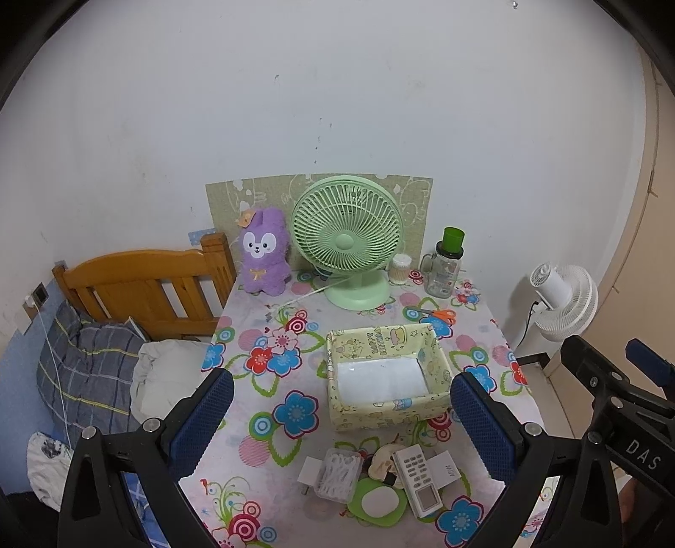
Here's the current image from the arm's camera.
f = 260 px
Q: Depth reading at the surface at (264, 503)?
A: It's 27.3 centimetres away.
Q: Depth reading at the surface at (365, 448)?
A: It's 35.8 centimetres away.
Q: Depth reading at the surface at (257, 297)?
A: It's 67.6 centimetres away.
